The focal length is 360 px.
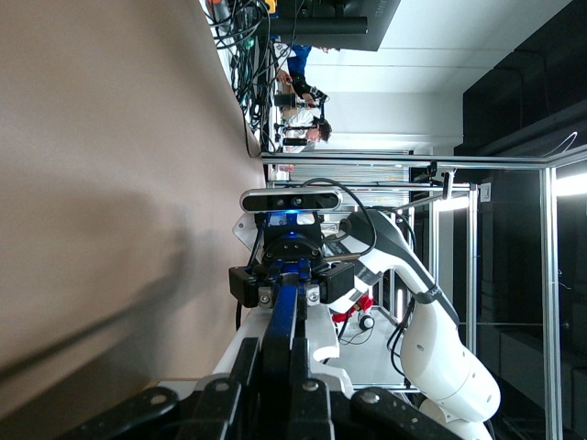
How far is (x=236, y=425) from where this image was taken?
0.107m

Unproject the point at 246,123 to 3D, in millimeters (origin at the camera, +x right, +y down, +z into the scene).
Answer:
(-147, -296, 1044)

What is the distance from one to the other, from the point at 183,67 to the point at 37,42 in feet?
0.969

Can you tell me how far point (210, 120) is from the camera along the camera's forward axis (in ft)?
2.156

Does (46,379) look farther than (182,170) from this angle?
No

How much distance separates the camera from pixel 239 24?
74.1cm

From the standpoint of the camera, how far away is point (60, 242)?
0.250 metres

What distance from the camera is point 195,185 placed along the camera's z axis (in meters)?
0.570

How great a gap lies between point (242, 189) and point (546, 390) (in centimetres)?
133.6

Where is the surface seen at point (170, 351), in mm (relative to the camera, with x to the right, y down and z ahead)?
(-164, 166, 461)

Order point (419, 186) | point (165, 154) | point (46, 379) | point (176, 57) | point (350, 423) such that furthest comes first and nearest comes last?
point (419, 186), point (176, 57), point (165, 154), point (46, 379), point (350, 423)

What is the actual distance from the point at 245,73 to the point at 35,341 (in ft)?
2.717

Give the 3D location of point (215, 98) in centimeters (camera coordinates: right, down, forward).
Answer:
(-15.8, -24.3, 68.7)

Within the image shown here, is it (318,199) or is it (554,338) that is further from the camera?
(554,338)

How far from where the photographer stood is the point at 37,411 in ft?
0.753

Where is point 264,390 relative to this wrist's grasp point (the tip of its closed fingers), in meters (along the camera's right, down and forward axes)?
(-0.002, 0.002, -0.027)

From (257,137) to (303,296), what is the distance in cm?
118.3

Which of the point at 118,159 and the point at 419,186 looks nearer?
the point at 118,159

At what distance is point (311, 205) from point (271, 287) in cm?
11.4

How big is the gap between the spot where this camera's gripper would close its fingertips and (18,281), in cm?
16.7

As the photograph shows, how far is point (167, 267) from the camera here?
0.452 m

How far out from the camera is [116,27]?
1.044 feet

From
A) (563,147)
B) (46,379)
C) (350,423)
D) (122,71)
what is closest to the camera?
(350,423)

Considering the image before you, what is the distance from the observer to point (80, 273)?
0.893 ft

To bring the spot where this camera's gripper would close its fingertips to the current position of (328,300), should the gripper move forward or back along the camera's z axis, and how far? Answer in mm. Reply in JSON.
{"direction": "forward", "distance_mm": 115}

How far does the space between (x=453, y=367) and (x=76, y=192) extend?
58.7 centimetres

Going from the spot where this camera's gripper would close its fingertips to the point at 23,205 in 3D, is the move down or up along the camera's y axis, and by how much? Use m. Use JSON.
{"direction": "up", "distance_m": 0.073}
